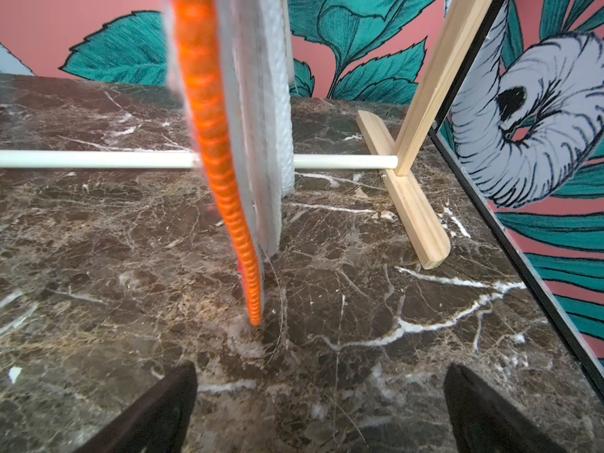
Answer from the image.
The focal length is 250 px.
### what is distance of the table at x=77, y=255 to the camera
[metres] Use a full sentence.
As far as I can tell, the table at x=77, y=255 is 0.194 m from the camera.

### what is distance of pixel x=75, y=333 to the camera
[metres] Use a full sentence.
As far as I can tell, pixel x=75, y=333 is 0.162 m from the camera.

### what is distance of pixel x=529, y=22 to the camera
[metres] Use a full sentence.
As far as I can tell, pixel x=529, y=22 is 0.286 m from the camera.

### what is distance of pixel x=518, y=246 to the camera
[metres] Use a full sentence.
As far as I can tell, pixel x=518, y=246 is 0.298 m from the camera.

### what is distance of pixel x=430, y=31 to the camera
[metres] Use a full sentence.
As far as I can tell, pixel x=430, y=31 is 0.363 m from the camera.

